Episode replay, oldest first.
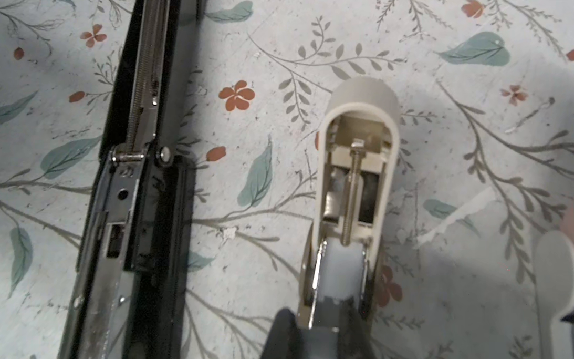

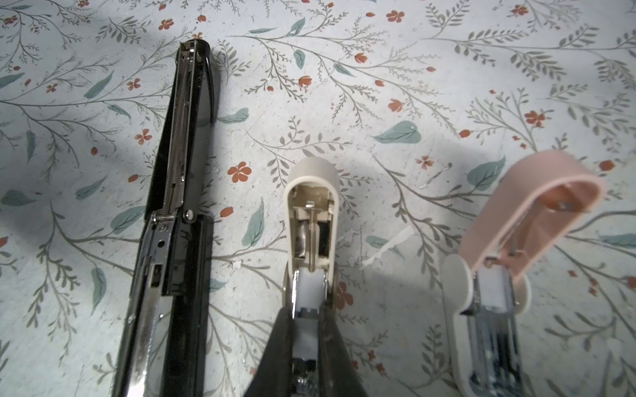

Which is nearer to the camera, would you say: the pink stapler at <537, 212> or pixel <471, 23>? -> pink stapler at <537, 212>
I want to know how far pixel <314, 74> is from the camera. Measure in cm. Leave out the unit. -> 19.4
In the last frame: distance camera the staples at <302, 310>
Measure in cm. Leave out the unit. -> 10.7
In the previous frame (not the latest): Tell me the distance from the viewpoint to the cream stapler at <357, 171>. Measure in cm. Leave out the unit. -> 10.0
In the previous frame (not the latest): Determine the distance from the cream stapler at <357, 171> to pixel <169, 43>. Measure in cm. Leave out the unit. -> 11.2
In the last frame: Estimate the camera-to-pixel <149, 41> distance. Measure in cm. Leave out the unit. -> 23.1
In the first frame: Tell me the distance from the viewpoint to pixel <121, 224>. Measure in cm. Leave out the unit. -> 13.9
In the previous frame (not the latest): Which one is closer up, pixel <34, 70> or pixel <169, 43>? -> pixel <169, 43>
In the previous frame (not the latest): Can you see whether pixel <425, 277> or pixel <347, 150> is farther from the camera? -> pixel <425, 277>
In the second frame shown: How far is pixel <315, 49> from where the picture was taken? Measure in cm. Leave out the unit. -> 20.5
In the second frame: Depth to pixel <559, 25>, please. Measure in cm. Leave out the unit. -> 18.8
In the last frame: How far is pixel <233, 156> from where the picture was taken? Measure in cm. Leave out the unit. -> 17.1
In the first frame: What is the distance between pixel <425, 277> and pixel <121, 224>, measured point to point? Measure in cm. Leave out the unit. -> 11.6
